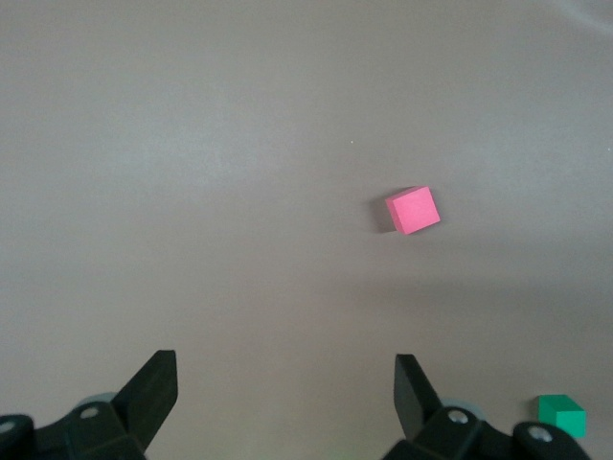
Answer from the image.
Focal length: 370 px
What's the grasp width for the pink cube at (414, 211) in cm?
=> My estimate is 6.8 cm.
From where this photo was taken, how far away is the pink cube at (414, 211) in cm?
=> The pink cube at (414, 211) sits about 58.1 cm away.
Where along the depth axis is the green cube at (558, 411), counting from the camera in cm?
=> Its depth is about 63.9 cm.
